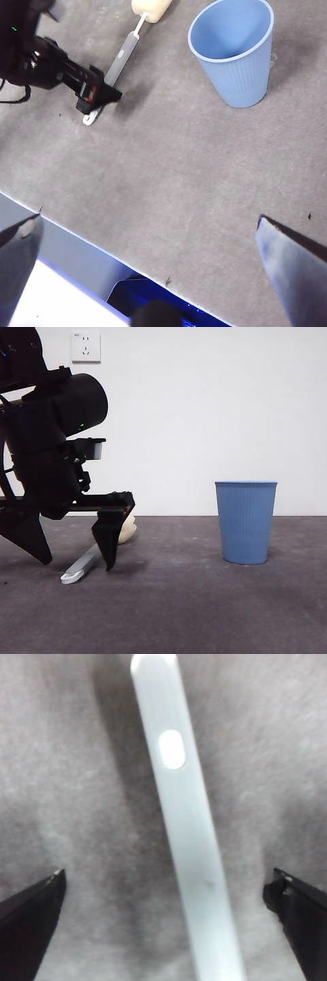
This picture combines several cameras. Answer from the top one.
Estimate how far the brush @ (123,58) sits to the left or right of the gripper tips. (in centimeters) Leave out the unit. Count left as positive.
4.3

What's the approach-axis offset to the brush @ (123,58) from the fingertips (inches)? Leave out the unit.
15.4

